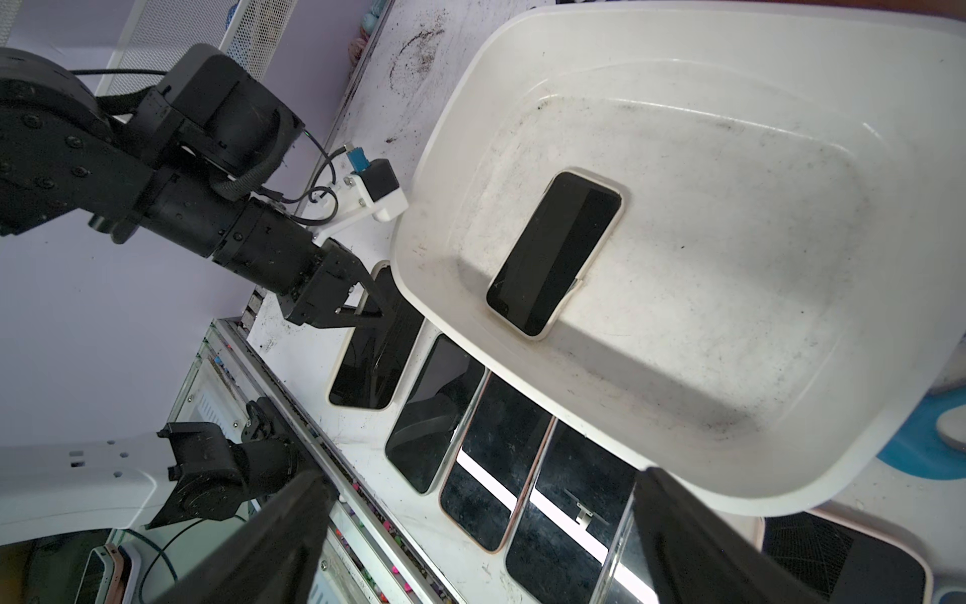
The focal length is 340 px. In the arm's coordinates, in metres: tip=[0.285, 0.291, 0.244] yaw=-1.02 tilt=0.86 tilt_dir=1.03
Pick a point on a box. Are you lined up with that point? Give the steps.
Box: pixel (444, 141)
Going straight down, the gripper lands at: (585, 439)
Gap right in the image ≈ -0.121 m
Gap up in the image ≈ 0.258 m
Image right, in the arm's axes = (cos(yaw), sin(yaw)) = (cos(-1.02), sin(-1.02)) = (0.523, -0.852)
Image up, in the arm's axes = (-sin(yaw), cos(yaw)) = (0.852, 0.523)
Move = gap right * image right + gap up * image up = -0.121 * (0.523, -0.852) + 0.258 * (0.852, 0.523) = (0.157, 0.238) m
New position = tip + move = (0.285, 0.291) + (0.157, 0.238) = (0.442, 0.529) m
Distance to move = sqrt(0.157^2 + 0.238^2) = 0.285 m
Lined up (within 0.02 m)? 0.285 >= 0.02, so no
